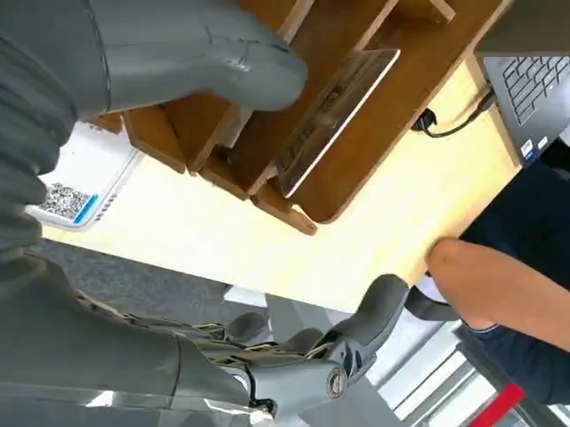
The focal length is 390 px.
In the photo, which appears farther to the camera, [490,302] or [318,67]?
[490,302]

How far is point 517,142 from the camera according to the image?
450 mm

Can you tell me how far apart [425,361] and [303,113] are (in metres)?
3.488

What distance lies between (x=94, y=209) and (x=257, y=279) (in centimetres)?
18.6

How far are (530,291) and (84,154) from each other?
48.7cm

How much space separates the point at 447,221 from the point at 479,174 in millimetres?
73

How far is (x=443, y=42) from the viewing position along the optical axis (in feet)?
0.485

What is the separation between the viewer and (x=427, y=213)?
0.469 meters

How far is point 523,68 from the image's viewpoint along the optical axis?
366mm

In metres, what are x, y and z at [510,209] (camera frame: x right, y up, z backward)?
(0.388, 0.007, -0.639)

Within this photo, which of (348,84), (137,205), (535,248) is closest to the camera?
(348,84)

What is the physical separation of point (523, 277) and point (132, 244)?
0.446 m

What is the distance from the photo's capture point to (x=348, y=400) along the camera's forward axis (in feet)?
3.651

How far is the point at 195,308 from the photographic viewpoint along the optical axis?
1528 millimetres

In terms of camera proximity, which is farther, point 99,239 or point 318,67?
point 99,239

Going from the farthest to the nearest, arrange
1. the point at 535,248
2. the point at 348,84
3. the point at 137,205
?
the point at 535,248 > the point at 137,205 > the point at 348,84

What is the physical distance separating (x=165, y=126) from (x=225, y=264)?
7.86 inches

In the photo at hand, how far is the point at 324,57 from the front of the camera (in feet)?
0.495

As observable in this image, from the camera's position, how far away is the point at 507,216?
0.634 metres

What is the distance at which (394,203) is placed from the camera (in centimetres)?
41.9

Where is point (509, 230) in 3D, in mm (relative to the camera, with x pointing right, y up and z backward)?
(377, -29, -623)

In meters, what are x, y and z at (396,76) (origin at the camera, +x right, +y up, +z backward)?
(0.047, 0.057, -0.158)

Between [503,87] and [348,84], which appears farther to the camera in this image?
[503,87]
